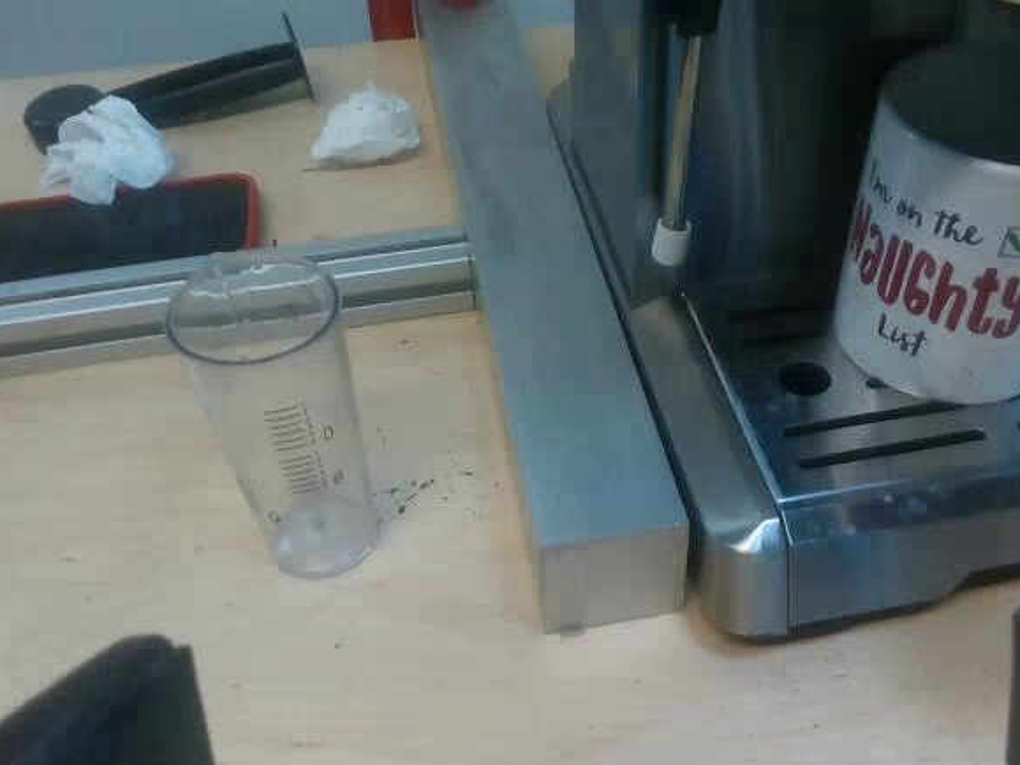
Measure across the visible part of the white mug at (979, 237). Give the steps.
Actual size ≈ 11.4 cm
Opposite edges: (979, 44), (979, 401)
Apparent size = 401 - 44 = 357 px
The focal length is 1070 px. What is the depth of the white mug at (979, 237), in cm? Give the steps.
Distance from the camera = focal length · actual size / apparent size = 1070 · 11.4 / 357 = 34.2 cm
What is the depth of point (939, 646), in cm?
37.0
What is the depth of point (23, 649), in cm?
37.4
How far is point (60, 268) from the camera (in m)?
0.496
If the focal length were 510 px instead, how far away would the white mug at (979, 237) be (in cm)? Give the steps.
Distance from the camera = focal length · actual size / apparent size = 510 · 11.4 / 357 = 16.3 cm
